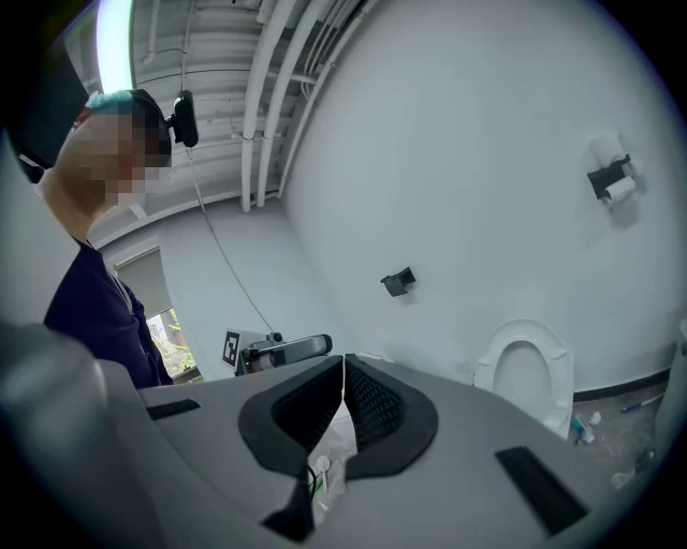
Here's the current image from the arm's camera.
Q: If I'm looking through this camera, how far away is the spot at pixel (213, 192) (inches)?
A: Looks like 52.2 inches.
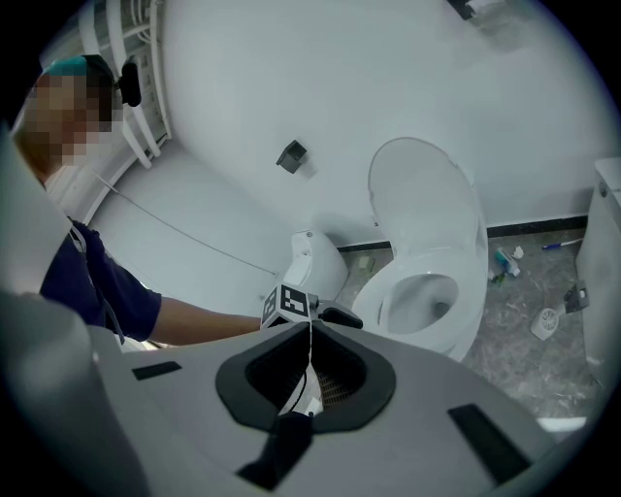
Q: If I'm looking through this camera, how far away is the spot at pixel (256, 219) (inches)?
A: Looks like 67.5 inches.
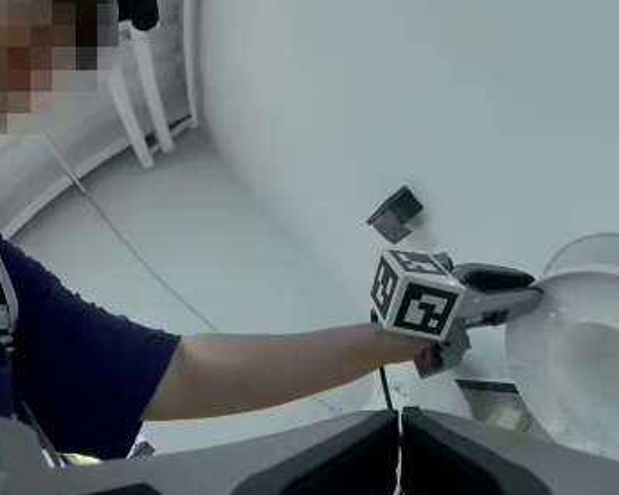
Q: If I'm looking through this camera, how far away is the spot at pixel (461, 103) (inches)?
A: Looks like 21.1 inches.
